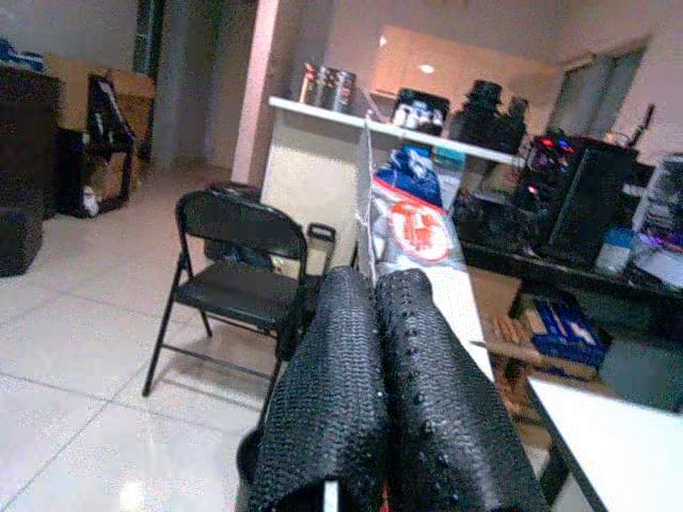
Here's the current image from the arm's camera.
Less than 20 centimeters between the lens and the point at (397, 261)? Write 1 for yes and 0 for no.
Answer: 1
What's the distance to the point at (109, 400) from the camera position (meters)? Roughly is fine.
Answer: about 1.28 meters
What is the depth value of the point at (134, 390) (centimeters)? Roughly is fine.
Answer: about 134 centimeters
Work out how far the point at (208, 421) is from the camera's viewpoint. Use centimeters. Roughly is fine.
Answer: about 129 centimeters
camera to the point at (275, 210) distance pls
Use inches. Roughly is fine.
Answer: about 44 inches
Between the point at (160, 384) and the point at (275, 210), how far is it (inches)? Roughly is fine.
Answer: about 29 inches
